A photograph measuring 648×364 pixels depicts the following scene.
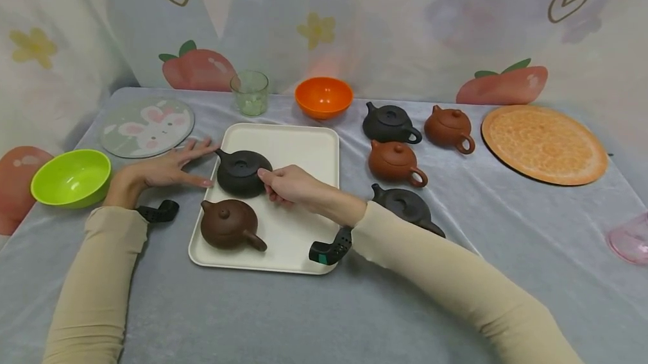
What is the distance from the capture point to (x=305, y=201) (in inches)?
15.64

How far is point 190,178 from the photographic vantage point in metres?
0.463

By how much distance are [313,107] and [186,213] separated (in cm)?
31.5

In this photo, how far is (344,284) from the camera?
42.4cm

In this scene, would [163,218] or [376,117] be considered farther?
[376,117]

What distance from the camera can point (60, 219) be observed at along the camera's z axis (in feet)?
1.429

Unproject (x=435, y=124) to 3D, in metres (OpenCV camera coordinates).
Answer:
(0.205, -0.118, 0.564)

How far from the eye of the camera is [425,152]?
56.9 cm

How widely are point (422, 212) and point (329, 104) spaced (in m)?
0.291

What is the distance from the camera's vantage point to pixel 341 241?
36.9cm

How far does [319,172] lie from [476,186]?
0.883 feet

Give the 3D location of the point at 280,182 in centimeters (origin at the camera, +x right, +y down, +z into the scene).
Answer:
(-6.1, 0.1, 41.0)

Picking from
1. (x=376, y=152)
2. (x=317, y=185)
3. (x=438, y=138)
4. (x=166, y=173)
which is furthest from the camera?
(x=438, y=138)

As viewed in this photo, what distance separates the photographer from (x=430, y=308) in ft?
1.353

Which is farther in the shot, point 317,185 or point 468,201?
point 468,201

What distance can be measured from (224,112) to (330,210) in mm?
359

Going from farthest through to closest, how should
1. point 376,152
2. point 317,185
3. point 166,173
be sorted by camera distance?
point 376,152 > point 166,173 > point 317,185

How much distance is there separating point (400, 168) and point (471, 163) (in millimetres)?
158

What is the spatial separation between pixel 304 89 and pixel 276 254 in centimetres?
35.0

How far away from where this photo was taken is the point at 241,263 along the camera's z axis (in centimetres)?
42.3

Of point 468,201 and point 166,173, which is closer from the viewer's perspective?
point 166,173

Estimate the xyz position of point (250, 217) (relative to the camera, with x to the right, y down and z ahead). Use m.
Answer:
(-0.106, 0.057, 0.426)

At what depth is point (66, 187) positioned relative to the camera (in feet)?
1.489
